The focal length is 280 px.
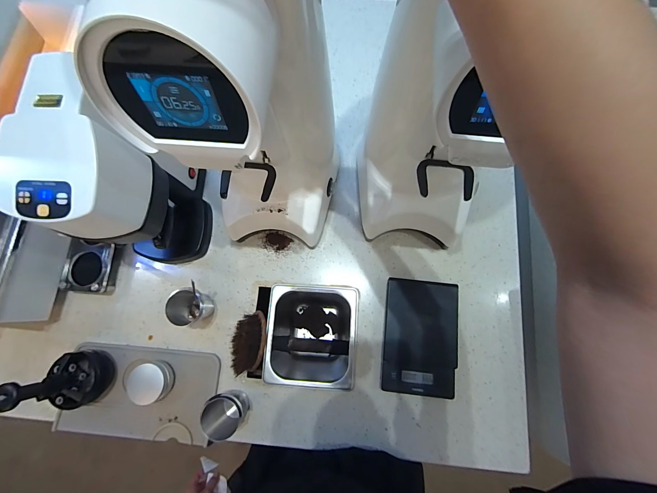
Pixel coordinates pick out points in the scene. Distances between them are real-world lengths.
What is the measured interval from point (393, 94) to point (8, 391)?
62.2cm

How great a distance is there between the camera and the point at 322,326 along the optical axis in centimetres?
64.6

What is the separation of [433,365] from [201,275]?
446 millimetres

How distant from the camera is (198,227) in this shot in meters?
0.53

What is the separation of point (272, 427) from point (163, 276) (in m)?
0.34

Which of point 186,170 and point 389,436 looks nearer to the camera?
point 389,436

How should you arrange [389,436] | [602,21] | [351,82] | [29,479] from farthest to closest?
[29,479] > [351,82] > [389,436] > [602,21]

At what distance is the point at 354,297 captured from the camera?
517 mm

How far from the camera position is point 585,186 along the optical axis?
11.6 cm

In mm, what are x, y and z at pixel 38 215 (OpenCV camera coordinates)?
(-311, -34, 303)

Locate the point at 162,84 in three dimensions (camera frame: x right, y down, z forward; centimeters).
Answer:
(-11.7, -11.4, 19.9)

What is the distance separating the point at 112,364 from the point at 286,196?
1.385ft

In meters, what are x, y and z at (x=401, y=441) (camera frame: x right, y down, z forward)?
(0.121, 0.322, 0.468)

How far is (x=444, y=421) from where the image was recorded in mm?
468

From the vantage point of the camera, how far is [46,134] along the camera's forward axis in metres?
0.31

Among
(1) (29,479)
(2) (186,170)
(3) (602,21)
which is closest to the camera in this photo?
(3) (602,21)

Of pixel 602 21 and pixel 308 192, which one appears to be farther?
pixel 308 192

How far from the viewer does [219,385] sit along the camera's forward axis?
1.611 feet

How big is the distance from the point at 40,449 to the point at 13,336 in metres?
1.14

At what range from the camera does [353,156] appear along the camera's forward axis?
0.57 meters

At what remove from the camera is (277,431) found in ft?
1.54

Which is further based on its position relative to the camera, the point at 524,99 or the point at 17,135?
the point at 17,135

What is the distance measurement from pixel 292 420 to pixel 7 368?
1.752 feet
